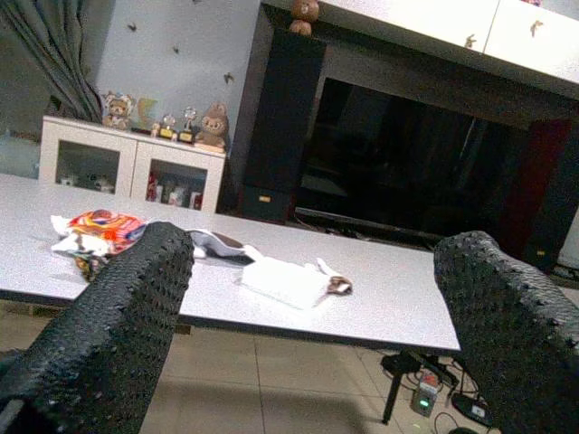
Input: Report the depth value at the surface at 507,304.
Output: 2.9 in
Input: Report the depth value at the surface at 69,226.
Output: 25.9 in
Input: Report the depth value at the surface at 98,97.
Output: 69.0 in
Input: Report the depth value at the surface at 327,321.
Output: 24.1 in
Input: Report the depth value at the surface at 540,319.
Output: 2.5 in
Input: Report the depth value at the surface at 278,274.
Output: 27.5 in
